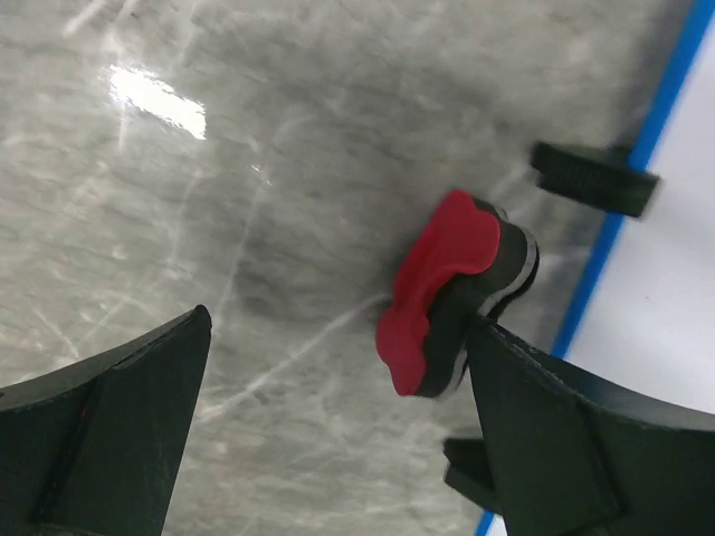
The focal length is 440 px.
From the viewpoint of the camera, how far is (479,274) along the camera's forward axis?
0.433 ft

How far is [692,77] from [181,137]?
15.1cm

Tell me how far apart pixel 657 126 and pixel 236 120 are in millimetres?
127

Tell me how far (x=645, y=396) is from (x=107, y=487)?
0.107m

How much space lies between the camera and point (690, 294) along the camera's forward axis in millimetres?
135

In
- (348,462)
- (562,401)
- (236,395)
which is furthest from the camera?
(348,462)

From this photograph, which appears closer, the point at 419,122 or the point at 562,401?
the point at 562,401

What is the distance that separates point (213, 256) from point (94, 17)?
8.1cm

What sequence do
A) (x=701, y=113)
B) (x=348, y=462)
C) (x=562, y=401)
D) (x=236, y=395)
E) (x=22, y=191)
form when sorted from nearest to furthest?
(x=562, y=401) → (x=701, y=113) → (x=22, y=191) → (x=236, y=395) → (x=348, y=462)

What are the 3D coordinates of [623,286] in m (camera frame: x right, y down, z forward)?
(0.090, 0.005, 0.146)

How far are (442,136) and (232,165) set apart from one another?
0.071 m

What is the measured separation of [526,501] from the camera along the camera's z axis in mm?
98

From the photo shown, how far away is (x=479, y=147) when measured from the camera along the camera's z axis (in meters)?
0.149

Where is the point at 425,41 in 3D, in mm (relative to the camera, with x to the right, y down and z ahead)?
(21, -70, 132)

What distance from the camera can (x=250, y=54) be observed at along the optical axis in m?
0.131

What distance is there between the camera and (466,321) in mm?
138

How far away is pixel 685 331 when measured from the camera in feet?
0.456

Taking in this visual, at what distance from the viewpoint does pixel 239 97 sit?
0.137 meters

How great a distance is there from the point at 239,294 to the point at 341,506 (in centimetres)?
15.0

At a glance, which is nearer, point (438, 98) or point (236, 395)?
point (438, 98)

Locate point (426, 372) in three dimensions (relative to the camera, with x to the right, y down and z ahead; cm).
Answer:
(2.4, 3.4, 14.7)

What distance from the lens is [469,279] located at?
0.438ft

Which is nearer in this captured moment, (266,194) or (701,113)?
(701,113)
